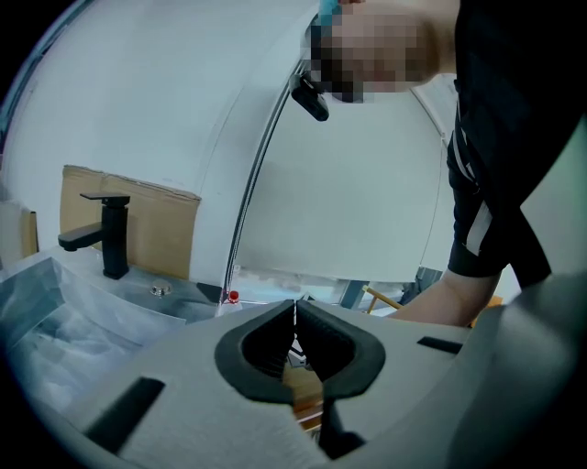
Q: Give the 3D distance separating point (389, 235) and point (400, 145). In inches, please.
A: Around 27.3 in, point to point.
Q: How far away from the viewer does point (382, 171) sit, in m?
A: It's 0.743 m away.
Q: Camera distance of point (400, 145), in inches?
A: Approximately 30.7 in.
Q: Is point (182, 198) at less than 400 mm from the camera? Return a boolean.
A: True
